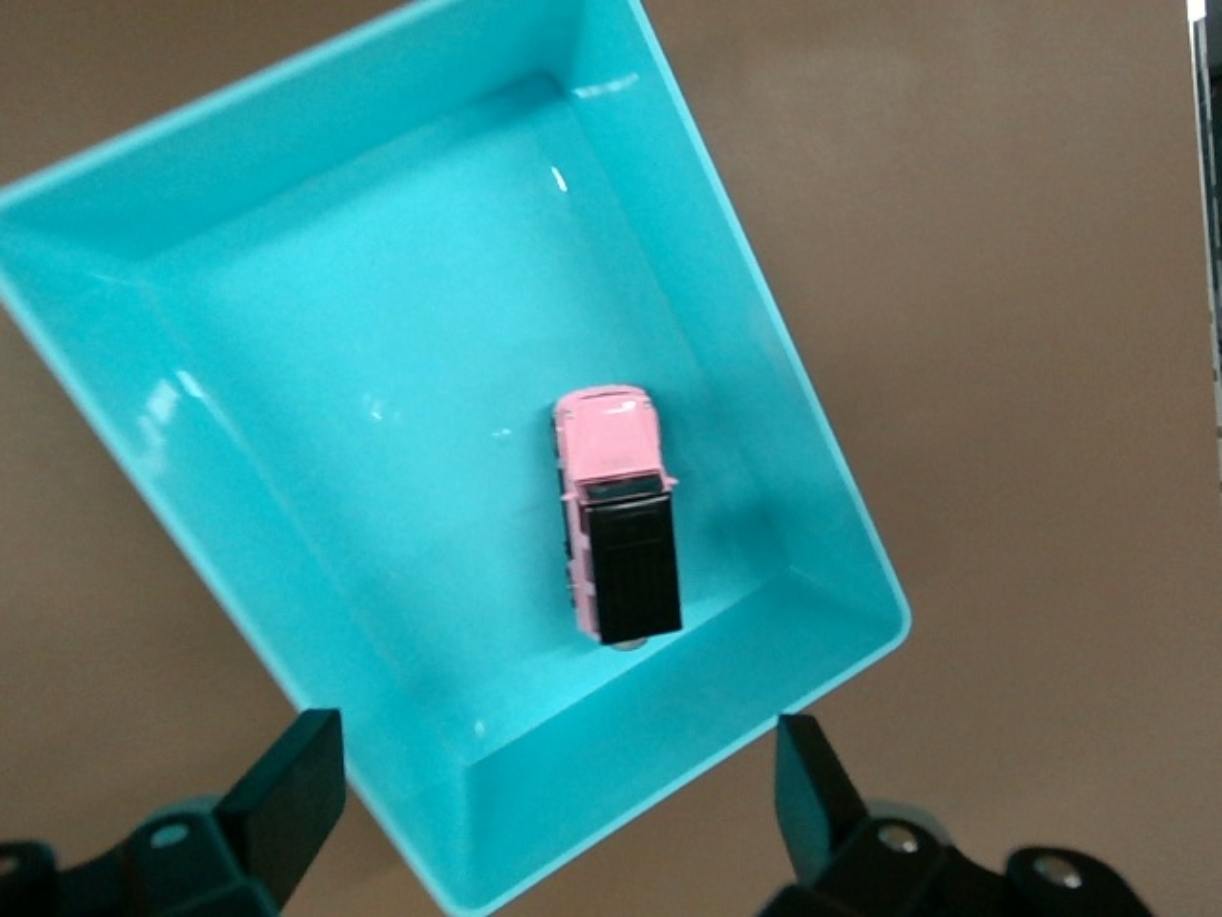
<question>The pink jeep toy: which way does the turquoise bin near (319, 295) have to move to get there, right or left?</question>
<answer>Right</answer>
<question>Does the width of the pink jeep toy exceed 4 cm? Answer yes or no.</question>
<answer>Yes</answer>
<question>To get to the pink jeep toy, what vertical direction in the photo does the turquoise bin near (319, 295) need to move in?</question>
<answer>Down</answer>
